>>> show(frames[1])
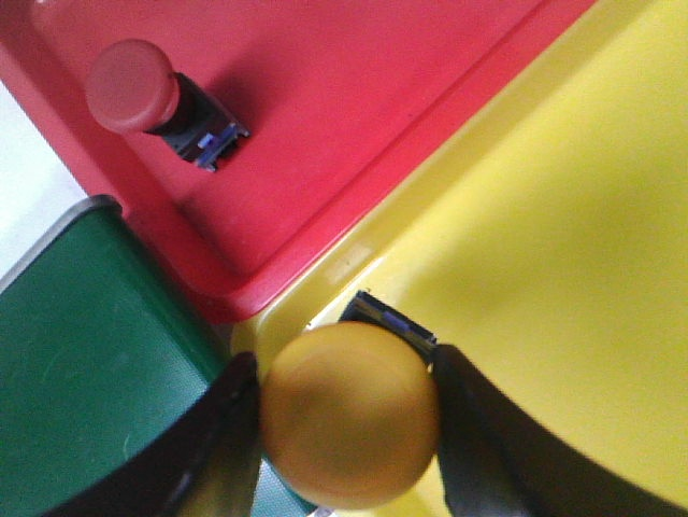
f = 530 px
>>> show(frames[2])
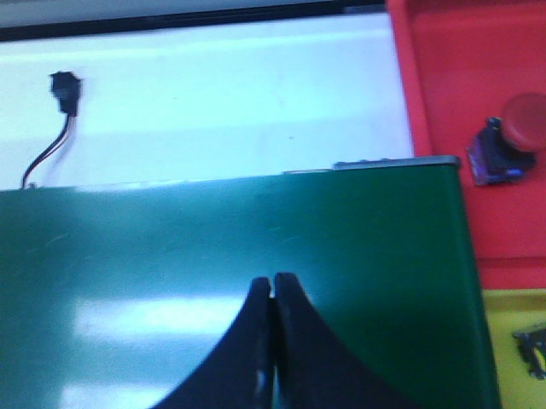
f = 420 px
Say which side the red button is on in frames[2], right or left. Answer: right
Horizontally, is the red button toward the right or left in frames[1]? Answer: left
